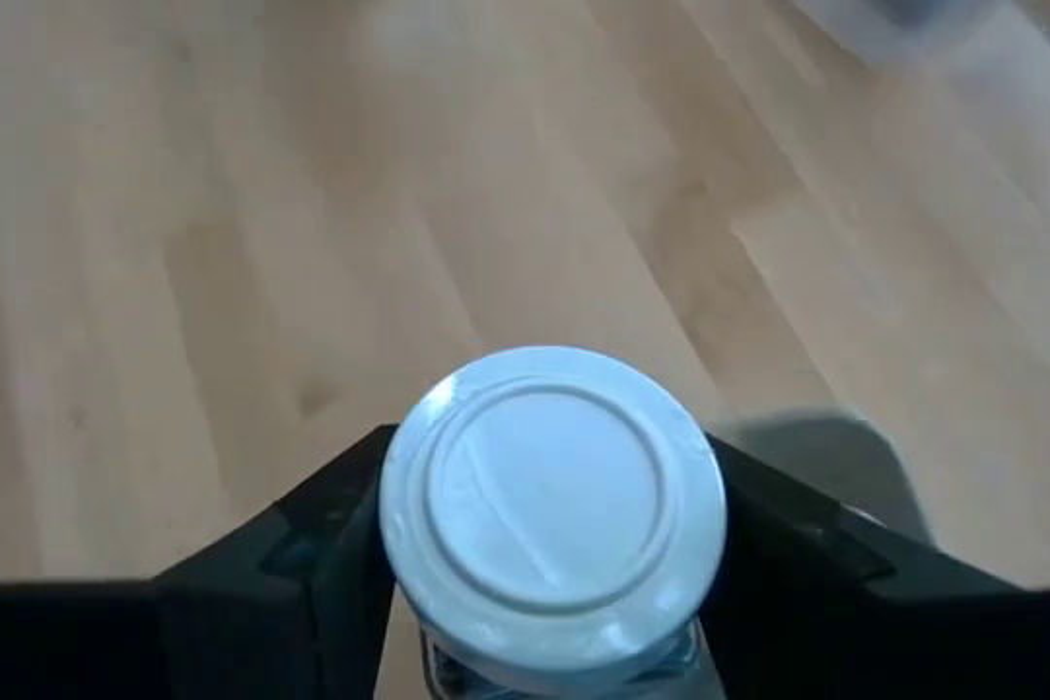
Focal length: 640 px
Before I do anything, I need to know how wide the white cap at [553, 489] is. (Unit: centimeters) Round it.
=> About 4 cm, judging by the image.
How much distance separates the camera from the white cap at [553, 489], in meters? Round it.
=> The camera is 0.08 m from the white cap at [553, 489].
